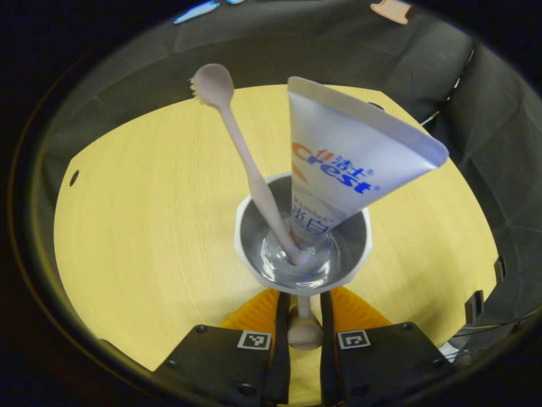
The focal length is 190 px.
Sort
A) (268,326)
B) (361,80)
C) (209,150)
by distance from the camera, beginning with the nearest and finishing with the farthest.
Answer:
(268,326), (209,150), (361,80)

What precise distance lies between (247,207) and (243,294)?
13.3 centimetres

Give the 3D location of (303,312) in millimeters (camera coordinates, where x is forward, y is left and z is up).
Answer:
(100, -18, -83)

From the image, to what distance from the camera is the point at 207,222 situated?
0.717 ft

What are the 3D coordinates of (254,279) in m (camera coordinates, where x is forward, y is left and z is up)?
(0.188, 0.021, -0.096)

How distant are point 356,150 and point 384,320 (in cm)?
10.1

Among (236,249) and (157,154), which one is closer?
(236,249)

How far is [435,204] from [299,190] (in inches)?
12.72

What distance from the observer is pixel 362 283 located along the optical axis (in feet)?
0.596

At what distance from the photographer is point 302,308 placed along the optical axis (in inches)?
4.01

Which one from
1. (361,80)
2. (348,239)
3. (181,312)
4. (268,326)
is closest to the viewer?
(268,326)

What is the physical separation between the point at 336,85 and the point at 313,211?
55.7 centimetres

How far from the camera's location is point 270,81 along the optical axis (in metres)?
0.400

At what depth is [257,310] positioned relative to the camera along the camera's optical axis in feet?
0.326

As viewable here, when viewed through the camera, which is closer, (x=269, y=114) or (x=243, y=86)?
(x=269, y=114)

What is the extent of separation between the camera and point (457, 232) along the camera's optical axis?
204mm

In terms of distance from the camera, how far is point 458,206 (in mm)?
231

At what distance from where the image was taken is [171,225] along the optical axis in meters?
0.218

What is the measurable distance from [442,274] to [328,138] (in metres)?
0.323

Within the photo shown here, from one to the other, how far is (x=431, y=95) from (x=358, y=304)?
854 mm

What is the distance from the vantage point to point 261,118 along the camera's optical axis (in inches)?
12.20

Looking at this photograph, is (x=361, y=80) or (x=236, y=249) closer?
(x=236, y=249)

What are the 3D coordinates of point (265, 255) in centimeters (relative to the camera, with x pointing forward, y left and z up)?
(14.1, 0.6, -4.7)
